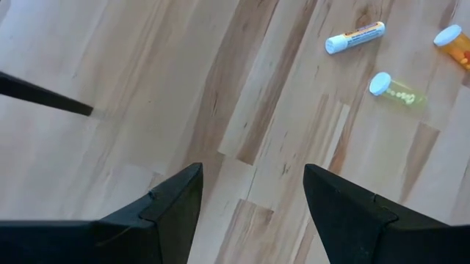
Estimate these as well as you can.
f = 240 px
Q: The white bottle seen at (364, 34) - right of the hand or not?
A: yes
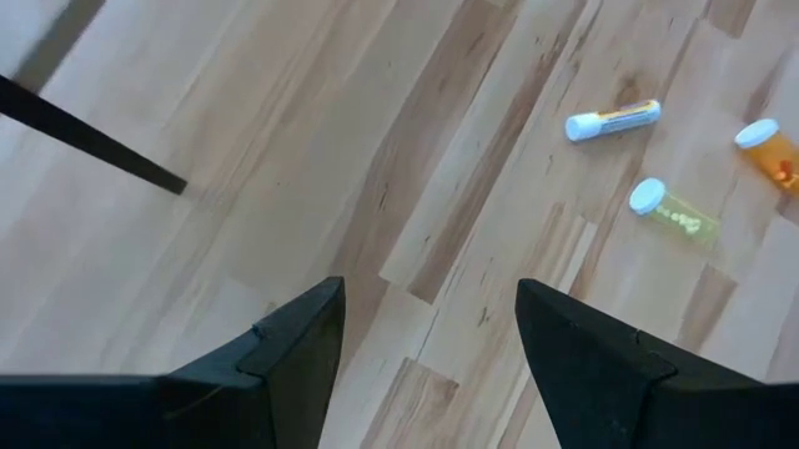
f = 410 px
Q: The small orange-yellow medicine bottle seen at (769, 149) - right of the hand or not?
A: yes
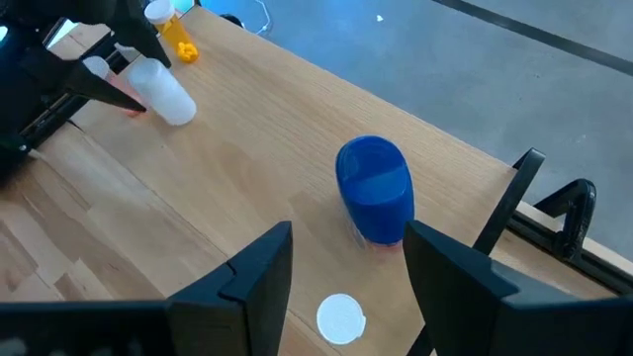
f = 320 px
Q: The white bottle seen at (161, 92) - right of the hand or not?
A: no
